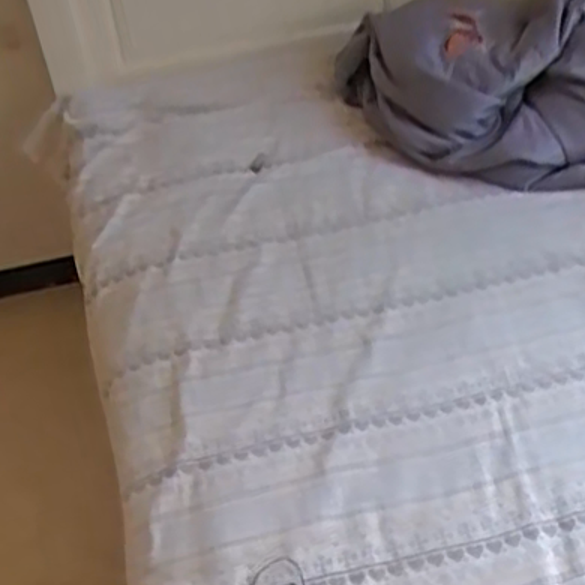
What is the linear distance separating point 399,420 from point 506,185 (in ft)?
1.921

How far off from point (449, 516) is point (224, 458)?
0.302m

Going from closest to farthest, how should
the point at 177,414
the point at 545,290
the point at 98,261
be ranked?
the point at 177,414 < the point at 545,290 < the point at 98,261

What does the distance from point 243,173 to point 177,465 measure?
0.641m

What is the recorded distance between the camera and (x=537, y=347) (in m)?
1.231

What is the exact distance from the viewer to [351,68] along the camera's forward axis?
1745mm

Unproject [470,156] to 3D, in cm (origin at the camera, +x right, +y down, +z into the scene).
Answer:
(31.7, -23.7, 155.7)

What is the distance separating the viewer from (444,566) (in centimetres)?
95.8

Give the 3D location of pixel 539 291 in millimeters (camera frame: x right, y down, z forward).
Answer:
(381, 1, 1321)

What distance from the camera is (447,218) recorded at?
4.770 feet

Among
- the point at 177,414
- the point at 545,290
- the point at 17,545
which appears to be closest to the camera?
the point at 177,414

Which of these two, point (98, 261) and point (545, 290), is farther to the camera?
point (98, 261)

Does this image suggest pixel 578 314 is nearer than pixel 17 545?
Yes

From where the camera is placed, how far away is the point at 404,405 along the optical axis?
1.152 metres

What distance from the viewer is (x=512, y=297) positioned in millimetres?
1315

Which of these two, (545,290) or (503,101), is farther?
(503,101)

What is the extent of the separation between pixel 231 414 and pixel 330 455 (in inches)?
6.03

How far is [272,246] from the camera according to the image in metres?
1.441

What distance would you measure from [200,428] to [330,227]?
47.3 centimetres

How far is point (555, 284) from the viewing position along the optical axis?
4.356 feet

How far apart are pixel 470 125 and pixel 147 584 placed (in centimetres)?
99.6

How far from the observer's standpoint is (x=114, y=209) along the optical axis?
152.7 centimetres

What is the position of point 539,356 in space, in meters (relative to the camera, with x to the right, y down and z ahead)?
(0.355, 0.093, 1.217)
